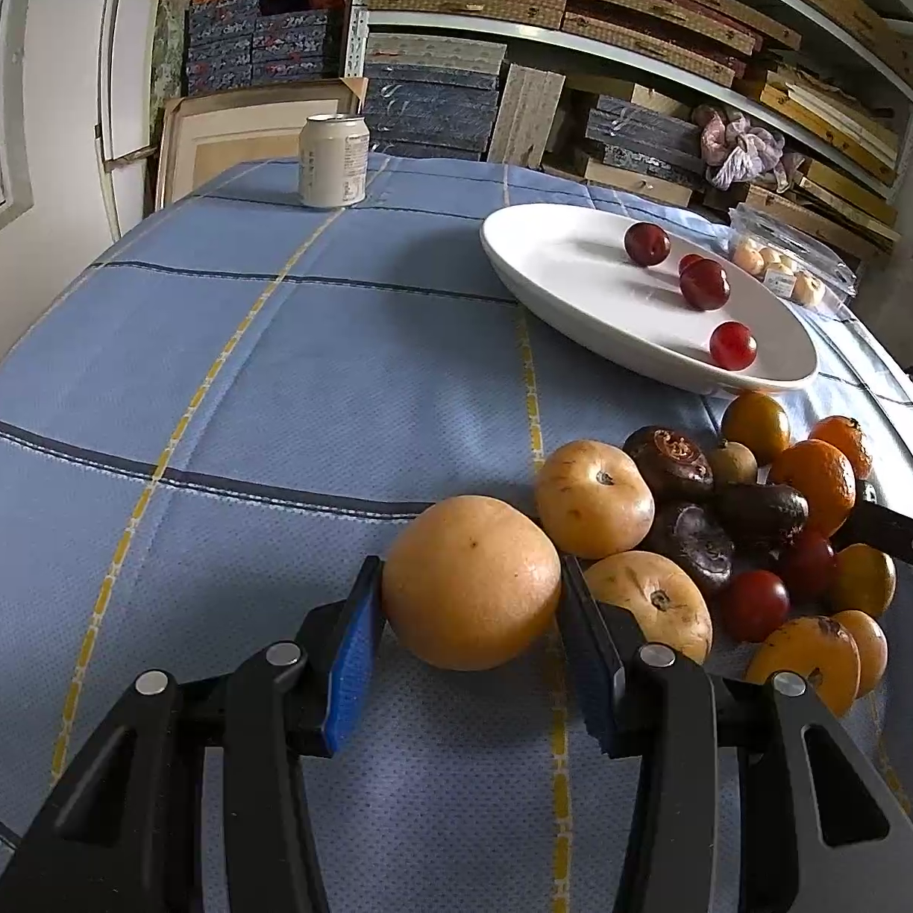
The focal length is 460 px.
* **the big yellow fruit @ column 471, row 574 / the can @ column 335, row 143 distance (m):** 0.382
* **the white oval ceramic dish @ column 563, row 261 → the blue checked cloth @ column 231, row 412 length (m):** 0.261
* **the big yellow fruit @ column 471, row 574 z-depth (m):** 0.097
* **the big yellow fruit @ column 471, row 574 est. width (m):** 0.043
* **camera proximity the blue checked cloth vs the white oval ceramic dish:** blue checked cloth
